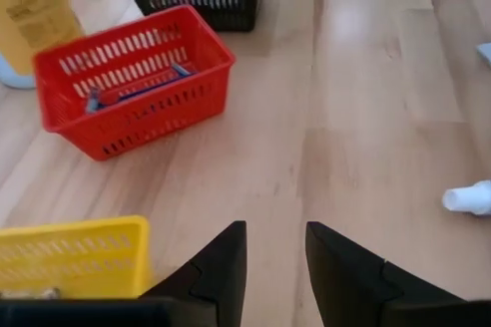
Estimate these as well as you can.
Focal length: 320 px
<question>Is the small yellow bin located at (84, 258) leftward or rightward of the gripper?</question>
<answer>Pretty sure it's left.</answer>
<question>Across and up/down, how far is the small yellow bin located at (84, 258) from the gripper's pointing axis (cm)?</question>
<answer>Shift 11.1cm to the left and 5.6cm down.</answer>
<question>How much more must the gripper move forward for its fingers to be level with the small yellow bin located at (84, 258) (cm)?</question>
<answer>7.2cm in the pointing direction.</answer>
